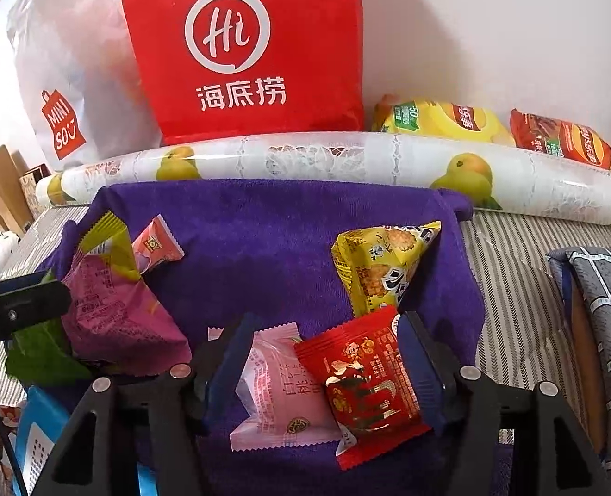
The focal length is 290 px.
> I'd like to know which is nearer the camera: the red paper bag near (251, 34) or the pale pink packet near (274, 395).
Should be the pale pink packet.
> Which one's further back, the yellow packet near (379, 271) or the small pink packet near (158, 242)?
The small pink packet, by depth.
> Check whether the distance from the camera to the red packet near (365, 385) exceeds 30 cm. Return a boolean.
false
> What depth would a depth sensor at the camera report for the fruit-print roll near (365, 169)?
20.4 cm from the camera.
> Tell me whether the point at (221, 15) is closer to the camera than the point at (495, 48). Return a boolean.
true
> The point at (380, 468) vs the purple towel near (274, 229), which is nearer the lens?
The point at (380, 468).
